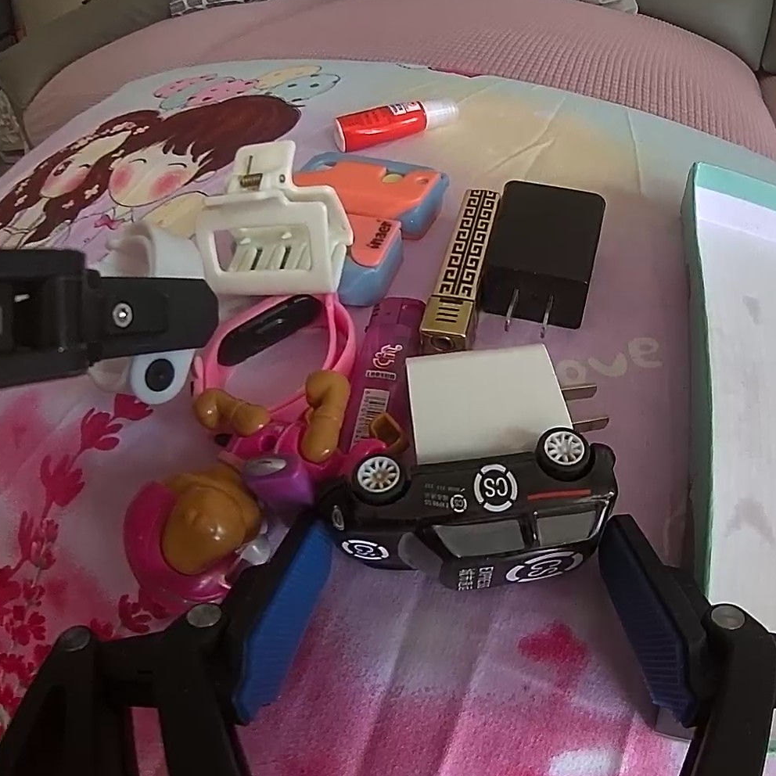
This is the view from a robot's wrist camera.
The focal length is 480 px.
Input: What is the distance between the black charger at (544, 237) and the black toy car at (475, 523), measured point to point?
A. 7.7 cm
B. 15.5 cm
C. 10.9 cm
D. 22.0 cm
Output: C
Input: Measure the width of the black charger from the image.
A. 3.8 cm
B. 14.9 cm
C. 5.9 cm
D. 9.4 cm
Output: A
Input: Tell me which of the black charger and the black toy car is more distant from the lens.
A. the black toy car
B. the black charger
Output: B
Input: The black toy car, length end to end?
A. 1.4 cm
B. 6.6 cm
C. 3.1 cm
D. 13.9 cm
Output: B
